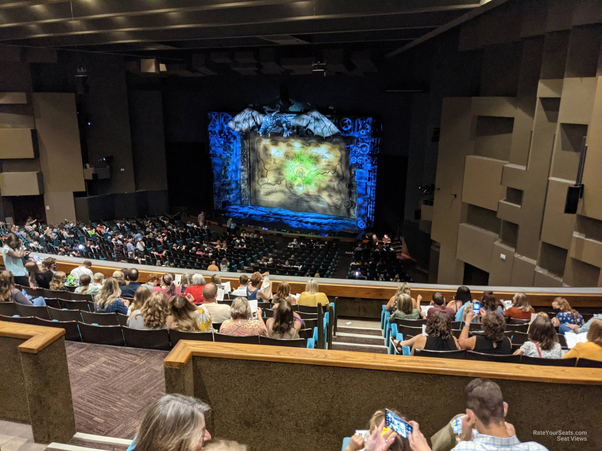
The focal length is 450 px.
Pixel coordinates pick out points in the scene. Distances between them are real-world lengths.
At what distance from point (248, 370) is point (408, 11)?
7.82 meters

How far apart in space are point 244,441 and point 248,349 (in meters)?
0.64

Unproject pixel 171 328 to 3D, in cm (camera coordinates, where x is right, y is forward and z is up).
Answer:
(-116, 405, -92)

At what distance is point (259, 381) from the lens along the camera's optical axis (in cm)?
281

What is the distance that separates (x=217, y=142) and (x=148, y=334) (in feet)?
58.7

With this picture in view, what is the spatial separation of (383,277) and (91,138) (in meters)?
14.8

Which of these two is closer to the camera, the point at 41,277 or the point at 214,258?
the point at 41,277

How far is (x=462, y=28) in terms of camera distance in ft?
37.4

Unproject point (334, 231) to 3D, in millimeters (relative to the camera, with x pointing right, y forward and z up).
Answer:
(1386, 18484, -251)

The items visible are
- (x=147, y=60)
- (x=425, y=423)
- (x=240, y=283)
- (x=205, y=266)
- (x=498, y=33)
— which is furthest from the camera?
(x=147, y=60)

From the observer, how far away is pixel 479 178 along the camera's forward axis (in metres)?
10.8

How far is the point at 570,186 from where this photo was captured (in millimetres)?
7551

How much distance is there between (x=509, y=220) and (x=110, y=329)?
27.3ft

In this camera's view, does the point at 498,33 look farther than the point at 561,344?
Yes

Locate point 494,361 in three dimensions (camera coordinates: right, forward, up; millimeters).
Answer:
(1498, 3512, -1053)

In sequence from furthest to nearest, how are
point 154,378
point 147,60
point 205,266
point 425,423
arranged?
point 147,60 > point 205,266 > point 154,378 > point 425,423

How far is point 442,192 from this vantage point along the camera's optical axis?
12461 millimetres

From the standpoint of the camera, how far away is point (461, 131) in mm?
11562

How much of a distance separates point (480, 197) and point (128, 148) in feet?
52.9

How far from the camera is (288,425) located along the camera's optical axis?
285cm

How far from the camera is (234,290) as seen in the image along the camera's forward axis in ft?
21.6

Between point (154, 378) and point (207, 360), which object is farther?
point (154, 378)

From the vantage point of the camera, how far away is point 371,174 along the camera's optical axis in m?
18.2
